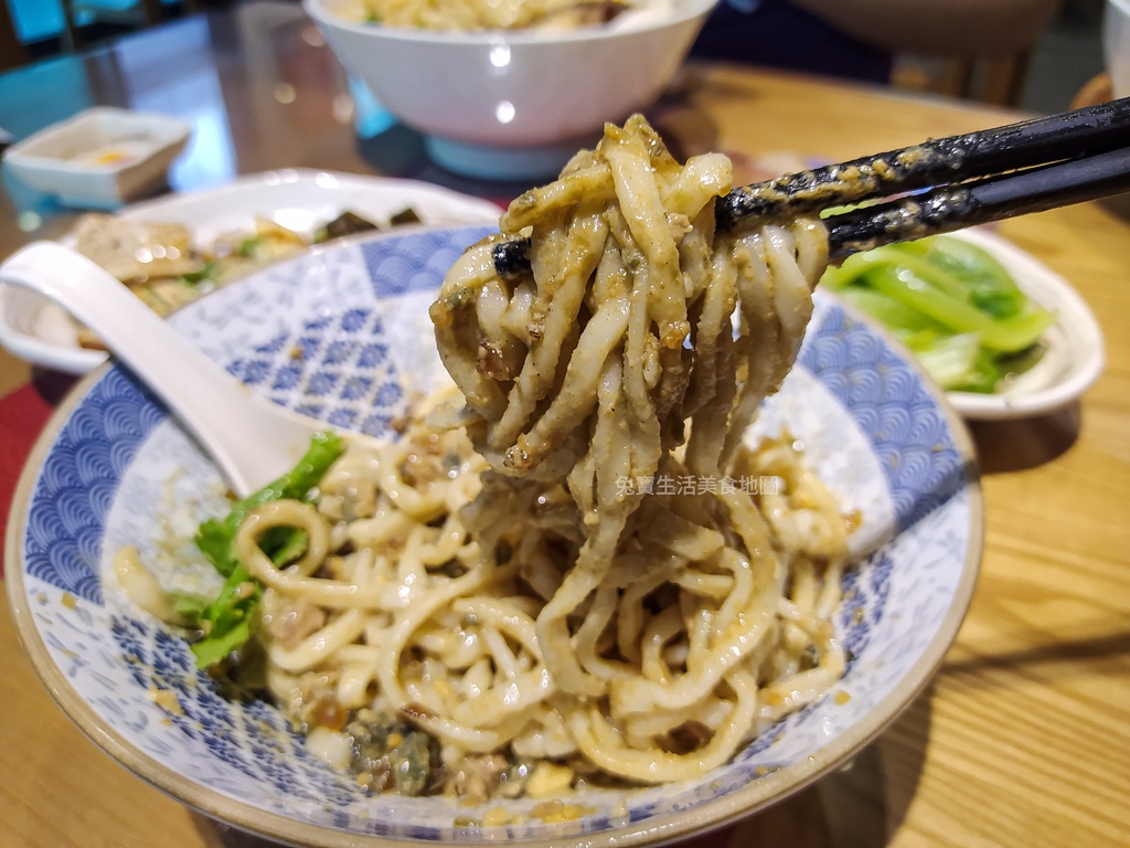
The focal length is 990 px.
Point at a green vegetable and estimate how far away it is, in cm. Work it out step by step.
Location: (275, 544)
Endpoints: (193, 653), (322, 433)
Span in the image = √((322 − 193)² + (653 − 433)²) = 255 px
Actual span ≈ 5.7 cm
Distance = focal length × actual span / span in the image = 990 × 5.7 / 255 = 22.1 cm
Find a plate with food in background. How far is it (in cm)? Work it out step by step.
Location: (981, 320)
Endpoints: (850, 256), (1096, 379)
Span in the image = √((1096 − 850)² + (379 − 256)²) = 275 px
Actual span ≈ 8.6 cm
Distance = focal length × actual span / span in the image = 990 × 8.6 / 275 = 31.0 cm
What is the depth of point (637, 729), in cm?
20.0
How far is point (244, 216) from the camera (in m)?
0.379
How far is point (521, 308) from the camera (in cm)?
17.4
